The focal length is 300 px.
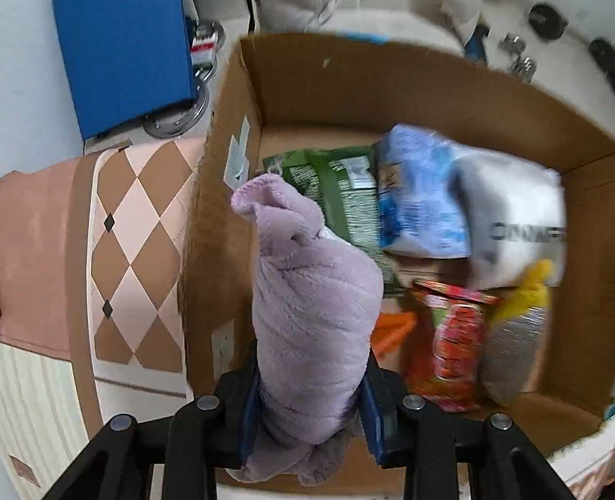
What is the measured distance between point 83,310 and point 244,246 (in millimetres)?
188

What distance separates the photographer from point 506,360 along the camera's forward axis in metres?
0.18

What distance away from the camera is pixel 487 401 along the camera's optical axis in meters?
0.20

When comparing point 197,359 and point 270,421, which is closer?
point 270,421

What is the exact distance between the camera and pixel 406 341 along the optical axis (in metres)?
0.21

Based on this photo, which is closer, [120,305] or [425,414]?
[425,414]

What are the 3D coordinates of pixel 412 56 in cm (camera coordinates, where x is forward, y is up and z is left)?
(13.9, 11.4, -6.0)

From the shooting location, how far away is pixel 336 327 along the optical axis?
79 millimetres

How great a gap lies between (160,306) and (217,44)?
618 mm

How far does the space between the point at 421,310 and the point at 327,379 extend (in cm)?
14.5

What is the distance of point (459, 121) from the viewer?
195 mm

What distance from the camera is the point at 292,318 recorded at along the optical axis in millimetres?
80

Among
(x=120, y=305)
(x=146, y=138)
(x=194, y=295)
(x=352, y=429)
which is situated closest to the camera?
(x=352, y=429)

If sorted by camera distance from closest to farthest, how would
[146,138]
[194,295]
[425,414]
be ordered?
[425,414]
[194,295]
[146,138]

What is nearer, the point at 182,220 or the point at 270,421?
the point at 270,421

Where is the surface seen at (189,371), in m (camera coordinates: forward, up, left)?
(0.120, -0.055, 0.054)

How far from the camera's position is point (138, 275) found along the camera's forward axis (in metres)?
0.23

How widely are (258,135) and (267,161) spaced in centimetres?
3.1

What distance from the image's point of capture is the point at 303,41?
0.14 metres

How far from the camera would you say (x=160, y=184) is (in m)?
0.24

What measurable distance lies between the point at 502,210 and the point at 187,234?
0.647 ft

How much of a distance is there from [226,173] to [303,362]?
11.8 centimetres

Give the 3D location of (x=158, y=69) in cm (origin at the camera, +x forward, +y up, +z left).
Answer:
(47.2, 37.6, 30.4)
